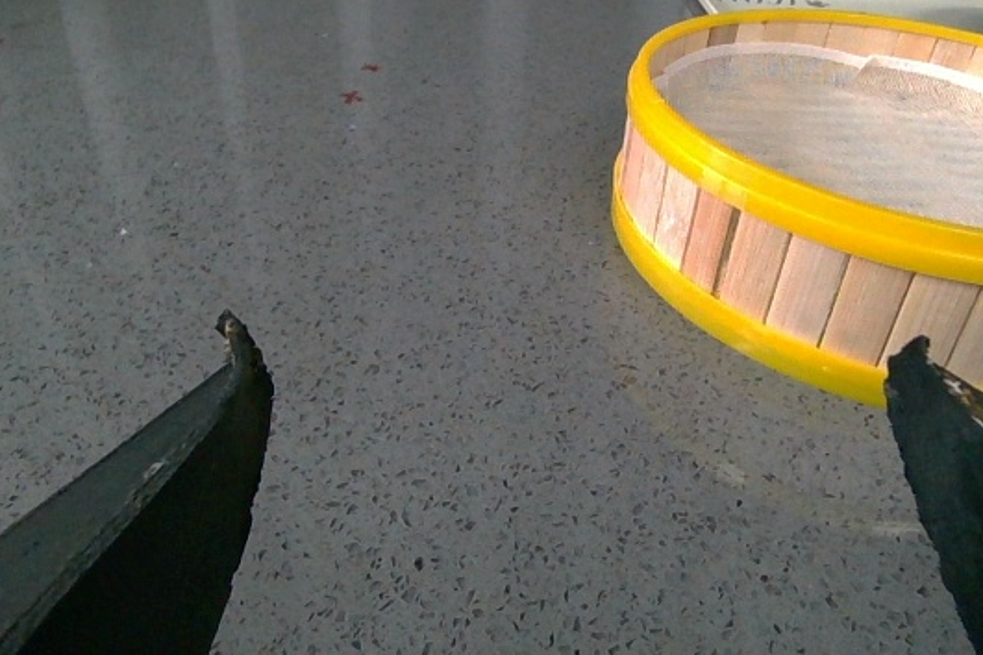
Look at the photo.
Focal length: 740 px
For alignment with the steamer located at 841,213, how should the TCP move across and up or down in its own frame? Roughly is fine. It's 88 mm right and 35 mm down in the gripper's frame.
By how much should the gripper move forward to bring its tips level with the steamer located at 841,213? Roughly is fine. About 108 mm along the axis.
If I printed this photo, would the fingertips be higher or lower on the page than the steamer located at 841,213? The fingertips are lower in the photo.
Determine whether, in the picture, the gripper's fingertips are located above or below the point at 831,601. The gripper's fingertips appear above the point at 831,601 in the picture.
